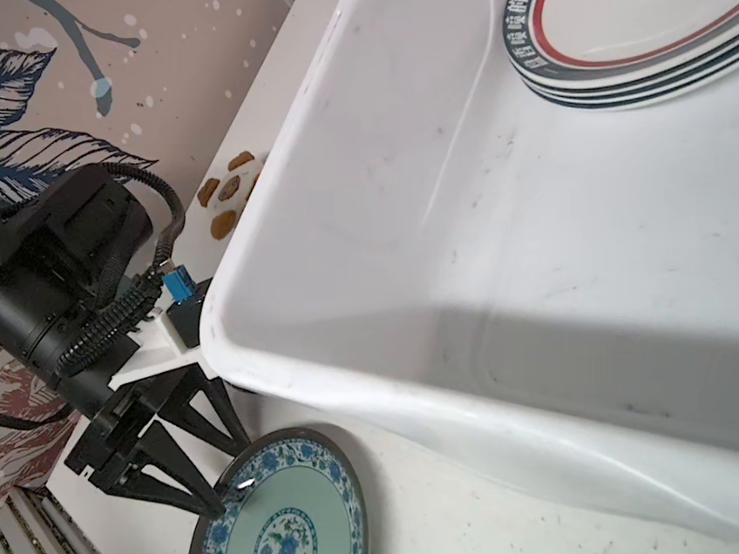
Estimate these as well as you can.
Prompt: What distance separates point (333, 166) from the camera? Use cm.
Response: Roughly 32.8 cm.

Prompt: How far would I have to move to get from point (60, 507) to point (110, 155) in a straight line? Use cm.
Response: Roughly 38.8 cm.

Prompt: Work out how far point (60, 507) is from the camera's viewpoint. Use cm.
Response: Roughly 56.6 cm.

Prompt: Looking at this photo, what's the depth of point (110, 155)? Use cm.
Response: Roughly 69.0 cm.

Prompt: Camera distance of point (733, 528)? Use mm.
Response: Roughly 129 mm.

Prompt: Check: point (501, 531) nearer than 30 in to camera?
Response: Yes.

